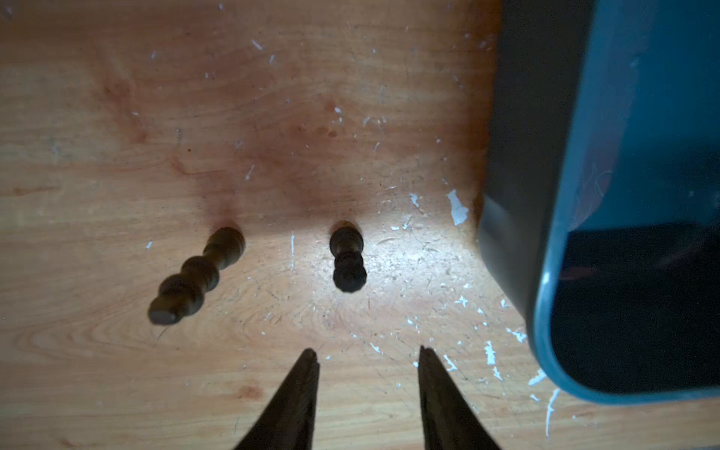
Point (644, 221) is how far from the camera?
5.8 inches

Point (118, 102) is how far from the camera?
4.4 inches

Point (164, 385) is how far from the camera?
6.4 inches

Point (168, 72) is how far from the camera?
4.3 inches

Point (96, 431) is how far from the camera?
6.7 inches

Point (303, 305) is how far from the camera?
5.9 inches

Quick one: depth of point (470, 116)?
4.9 inches

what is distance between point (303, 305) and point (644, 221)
8.1 inches

